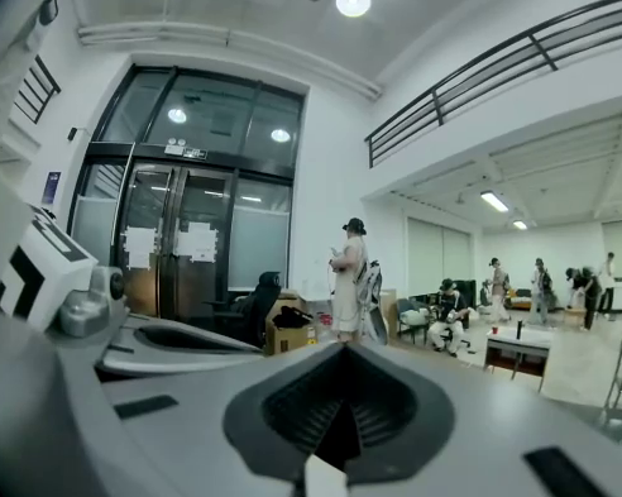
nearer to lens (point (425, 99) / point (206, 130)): point (425, 99)
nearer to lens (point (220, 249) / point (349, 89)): point (220, 249)
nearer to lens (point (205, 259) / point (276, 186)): point (205, 259)
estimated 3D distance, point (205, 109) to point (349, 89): 9.4 feet
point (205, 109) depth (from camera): 8.6 feet
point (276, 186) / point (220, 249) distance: 4.3 feet
